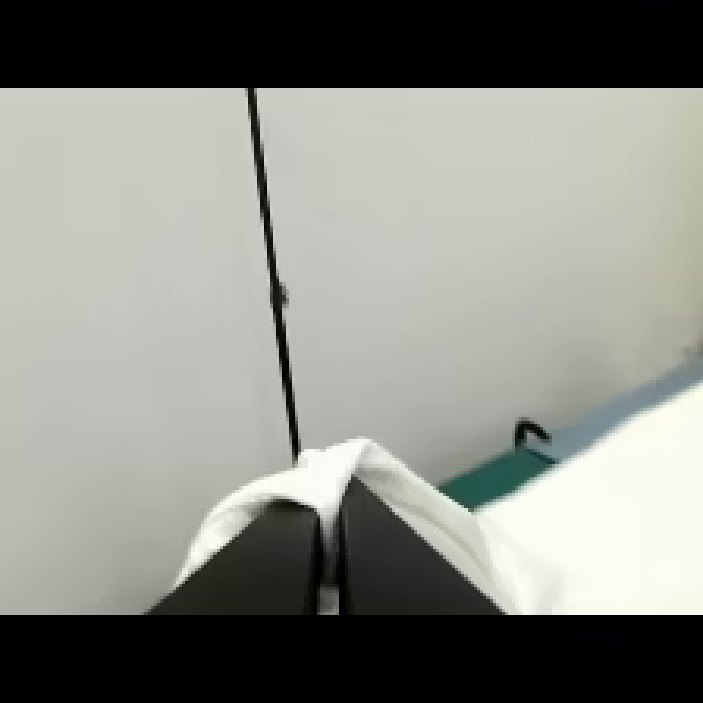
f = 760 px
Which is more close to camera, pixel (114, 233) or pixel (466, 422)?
pixel (114, 233)
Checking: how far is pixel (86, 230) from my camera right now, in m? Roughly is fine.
0.94 m
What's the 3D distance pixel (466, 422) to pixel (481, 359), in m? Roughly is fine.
0.13 m
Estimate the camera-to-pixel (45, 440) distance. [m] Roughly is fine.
1.00 m
